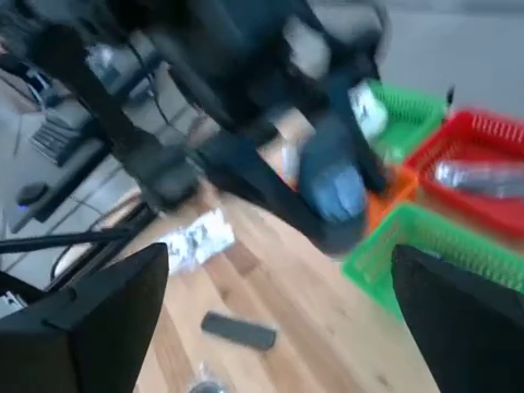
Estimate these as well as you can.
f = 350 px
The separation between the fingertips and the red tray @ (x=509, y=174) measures 0.426 metres.
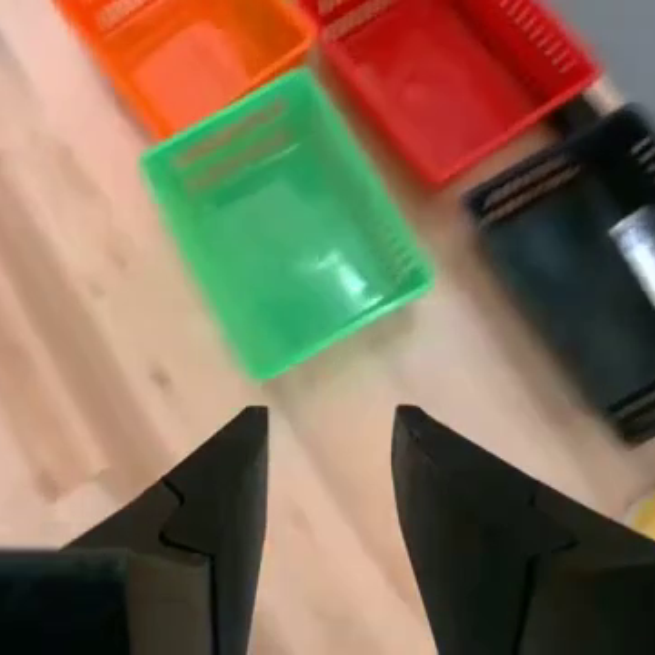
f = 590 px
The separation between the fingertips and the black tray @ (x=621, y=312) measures 0.312 metres.
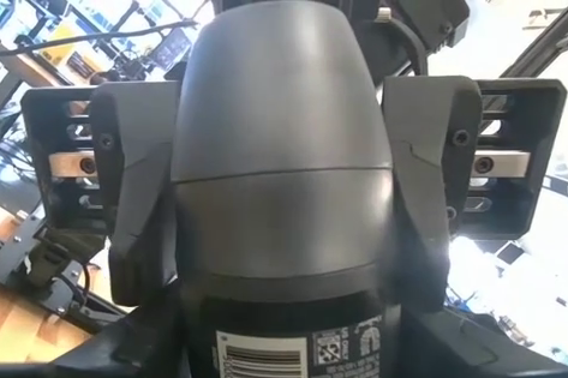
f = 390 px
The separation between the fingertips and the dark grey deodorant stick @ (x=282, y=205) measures 0.051 metres.
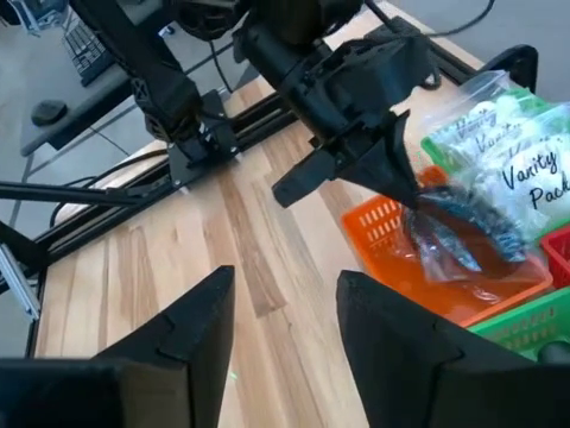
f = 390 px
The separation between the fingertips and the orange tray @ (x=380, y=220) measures 0.331 metres.
